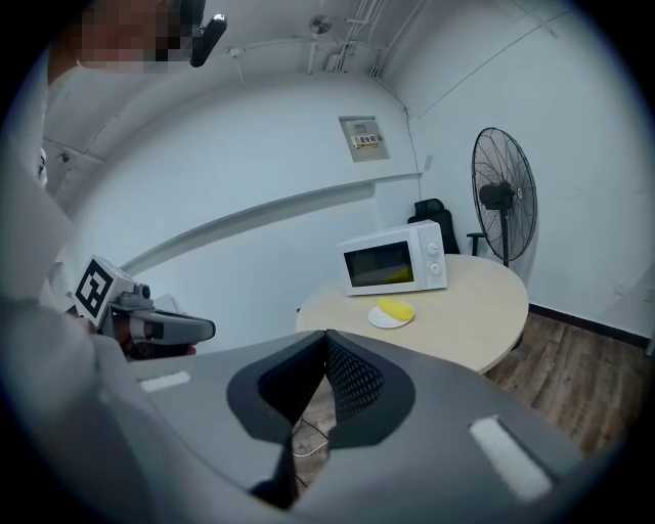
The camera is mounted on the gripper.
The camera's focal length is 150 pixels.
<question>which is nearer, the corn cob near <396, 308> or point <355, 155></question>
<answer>When the corn cob near <396, 308> and point <355, 155> are compared by distance to the camera, the closer is the corn cob near <396, 308>.</answer>
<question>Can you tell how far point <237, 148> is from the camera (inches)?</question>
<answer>The distance between the lens and point <237, 148> is 46.1 inches.</answer>
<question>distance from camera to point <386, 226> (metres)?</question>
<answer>The camera sees point <386, 226> at a depth of 1.594 metres.</answer>
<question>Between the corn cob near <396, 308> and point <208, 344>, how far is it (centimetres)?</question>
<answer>Going straight from point <208, 344> to the corn cob near <396, 308> covers 209.9 centimetres.</answer>
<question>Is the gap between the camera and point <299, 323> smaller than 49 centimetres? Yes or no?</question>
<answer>no</answer>
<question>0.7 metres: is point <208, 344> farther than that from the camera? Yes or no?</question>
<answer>yes</answer>
